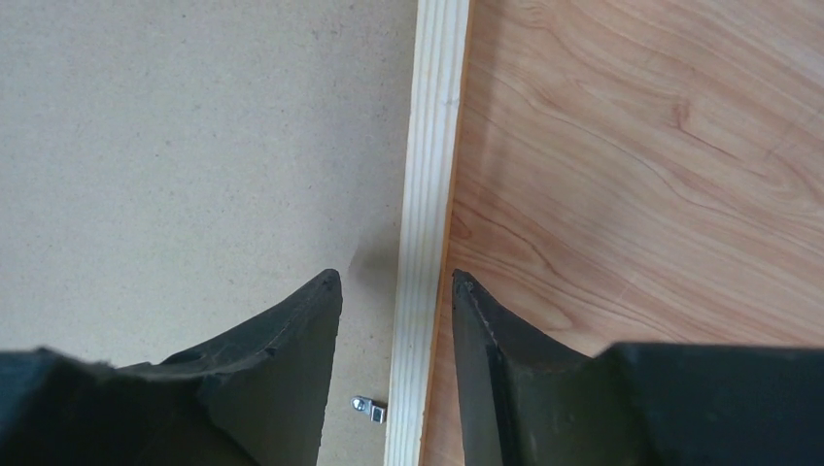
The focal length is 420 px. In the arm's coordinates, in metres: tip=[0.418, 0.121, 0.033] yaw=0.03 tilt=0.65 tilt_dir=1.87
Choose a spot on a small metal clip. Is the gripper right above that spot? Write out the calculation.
Small metal clip: pixel (364, 405)
Spot straight below the gripper: (397, 270)
Offset right in the picture ~ -0.017 m
Offset up in the picture ~ -0.067 m
Picture right, in the arm's axes = (cos(yaw), sin(yaw)) = (cos(0.03), sin(0.03)) = (1.000, 0.030)
Picture up, in the arm's axes = (-sin(yaw), cos(yaw)) = (-0.030, 1.000)
Move = offset right * picture right + offset up * picture up = -0.017 * (1.000, 0.030) + (-0.067) * (-0.030, 1.000) = (-0.015, -0.068) m
Target = tip + move = (0.418, 0.121) + (-0.015, -0.068) = (0.403, 0.053) m
Distance to move = sqrt((-0.015)**2 + (-0.068)**2) = 0.070 m
Lined up (within 0.02 m)? 0.070 >= 0.02, so no
